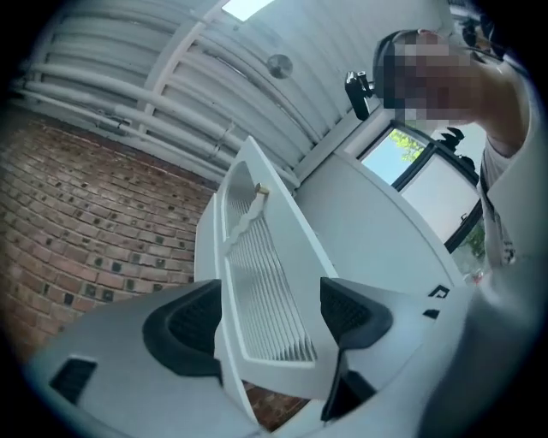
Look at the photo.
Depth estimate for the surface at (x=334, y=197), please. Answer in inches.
About 55.2 inches.

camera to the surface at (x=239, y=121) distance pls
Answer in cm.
Depth: 117.9 centimetres.

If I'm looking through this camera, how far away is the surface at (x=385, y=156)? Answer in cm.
138.3 centimetres or so.

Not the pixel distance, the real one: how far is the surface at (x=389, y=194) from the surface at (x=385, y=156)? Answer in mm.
It comes to 876 millimetres.

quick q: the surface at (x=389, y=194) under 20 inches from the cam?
No

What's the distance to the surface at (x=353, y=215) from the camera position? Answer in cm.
That's 119.7 centimetres.

